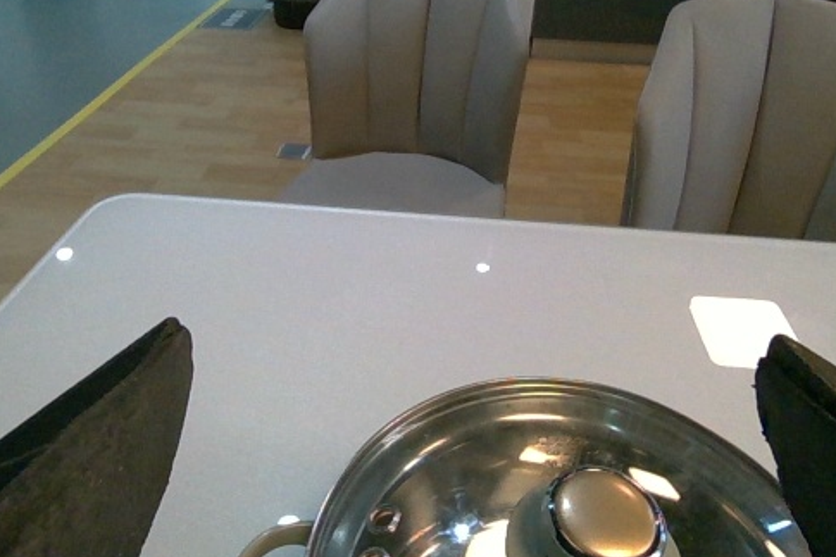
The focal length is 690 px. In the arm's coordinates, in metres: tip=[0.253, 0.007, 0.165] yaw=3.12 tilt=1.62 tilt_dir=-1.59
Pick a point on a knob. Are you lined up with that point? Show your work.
Knob: pixel (604, 528)
Where the gripper would land if lowered vertically: below the picture
Offset right in the picture ≈ 0.067 m
Offset up in the picture ≈ 0.089 m
Picture right, in the arm's axes = (cos(yaw), sin(yaw)) = (cos(3.12), sin(3.12)) = (-1.000, 0.022)
Picture up, in the arm's axes = (-sin(yaw), cos(yaw)) = (-0.022, -1.000)
Move = offset right × picture right + offset up × picture up = 0.067 × (-1.000, 0.022) + 0.089 × (-0.022, -1.000) = (-0.069, -0.088) m
Goal = tip + move = (0.253, 0.007) + (-0.069, -0.088) = (0.184, -0.081) m
Length of the move = √((-0.069)² + (-0.088)²) = 0.112 m
Lined up (within 0.02 m)? 0.112 ≥ 0.02, so no
